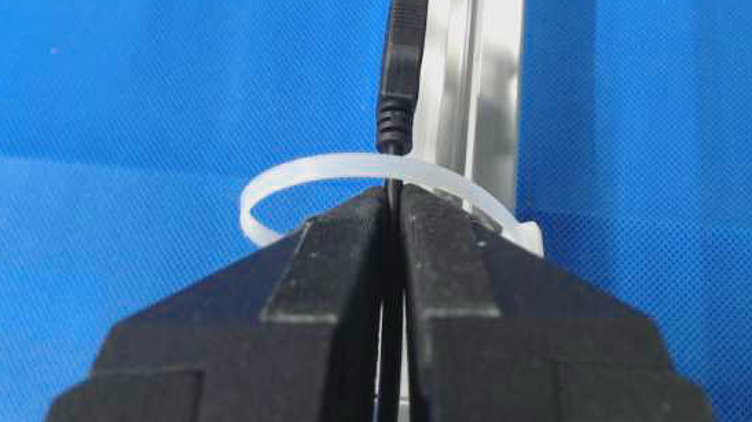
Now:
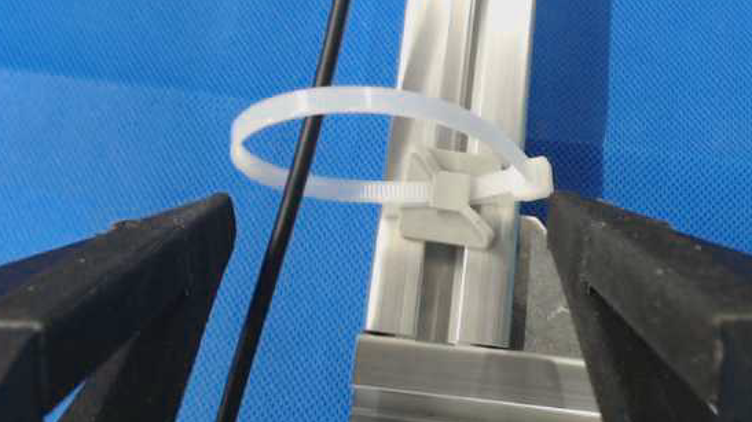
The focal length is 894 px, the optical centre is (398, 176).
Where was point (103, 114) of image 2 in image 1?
[116, 198]
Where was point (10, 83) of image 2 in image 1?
[28, 170]
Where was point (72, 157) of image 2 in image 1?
[86, 239]
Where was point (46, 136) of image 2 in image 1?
[61, 220]
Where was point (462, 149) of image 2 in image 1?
hidden
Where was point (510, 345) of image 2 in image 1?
hidden
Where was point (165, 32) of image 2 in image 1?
[175, 119]
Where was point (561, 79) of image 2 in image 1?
[550, 153]
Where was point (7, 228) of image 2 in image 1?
[23, 308]
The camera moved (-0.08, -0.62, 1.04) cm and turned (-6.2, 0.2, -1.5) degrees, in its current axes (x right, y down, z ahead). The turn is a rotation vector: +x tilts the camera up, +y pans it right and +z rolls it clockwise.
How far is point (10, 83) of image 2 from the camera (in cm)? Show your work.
In image 1: (28, 170)
Lens distortion: small
With the camera's turn undone = (28, 170) rotated by (6.2, -0.2, 1.5) degrees = (23, 63)
Disparity in y = 63 - 83 = -20 px
Pixels from centre = 63 - 176 = -113 px
Depth = (focal length * move down - pixels from centre * move ahead) / disparity = (894 * (-0.62) - (-113) * 1.04) / (-20) = (-554.28 - (-117.52)) / (-20) = -436.76 / (-20) = 21.8 cm
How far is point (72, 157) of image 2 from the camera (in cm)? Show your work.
In image 1: (86, 239)
Lens distortion: small
With the camera's turn undone = (86, 239) rotated by (6.2, -0.2, 1.5) degrees = (83, 134)
Disparity in y = 134 - 157 = -23 px
Pixels from centre = 134 - 176 = -42 px
Depth = (focal length * move down - pixels from centre * move ahead) / disparity = (894 * (-0.62) - (-42) * 1.04) / (-23) = (-554.28 - (-43.68)) / (-23) = -510.6 / (-23) = 22.2 cm
